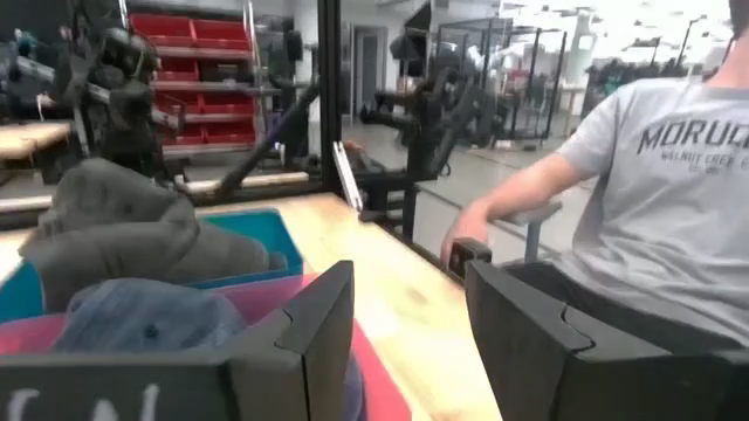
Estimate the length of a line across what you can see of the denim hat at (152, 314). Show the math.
Real size ≈ 11.6 cm
Edges: (65, 316), (238, 313)
Apparent size = √((238 - 65)² + (316 - 313)²) = 173 px
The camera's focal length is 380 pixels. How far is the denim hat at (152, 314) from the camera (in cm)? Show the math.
Distance = focal length · real size / apparent size = 380 · 11.6 / 173 = 25.5 cm
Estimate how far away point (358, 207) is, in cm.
74.9
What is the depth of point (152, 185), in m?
0.399
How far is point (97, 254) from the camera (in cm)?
29.5
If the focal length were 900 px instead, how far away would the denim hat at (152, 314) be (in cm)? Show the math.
Distance = focal length · real size / apparent size = 900 · 11.6 / 173 = 60.3 cm
